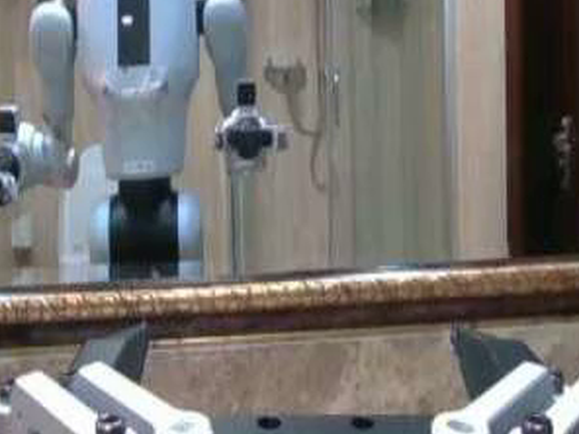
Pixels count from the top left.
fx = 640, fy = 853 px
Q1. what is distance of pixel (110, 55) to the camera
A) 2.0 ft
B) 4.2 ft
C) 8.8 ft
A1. B

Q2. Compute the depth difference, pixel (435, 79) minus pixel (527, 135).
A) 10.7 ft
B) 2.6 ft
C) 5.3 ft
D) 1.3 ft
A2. B

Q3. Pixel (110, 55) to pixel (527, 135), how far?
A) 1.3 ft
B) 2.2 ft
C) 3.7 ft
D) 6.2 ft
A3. C

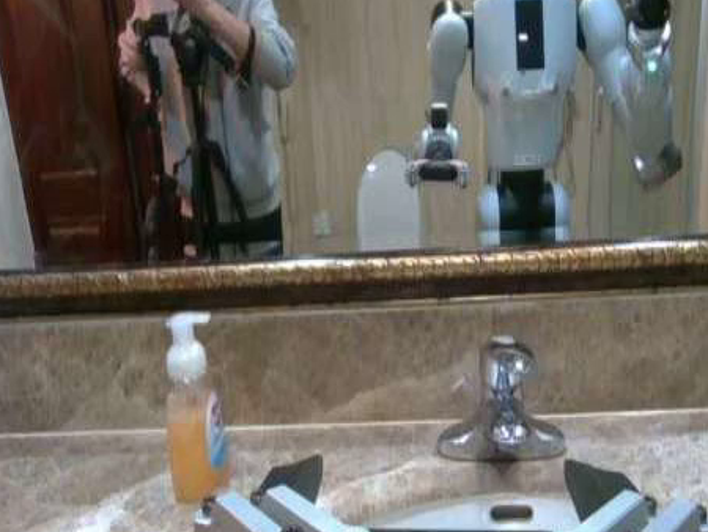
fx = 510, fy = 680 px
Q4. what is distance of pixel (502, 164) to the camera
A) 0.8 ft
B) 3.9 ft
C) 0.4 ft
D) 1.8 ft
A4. B

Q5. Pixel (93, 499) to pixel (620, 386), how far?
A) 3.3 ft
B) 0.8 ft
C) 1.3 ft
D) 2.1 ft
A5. D

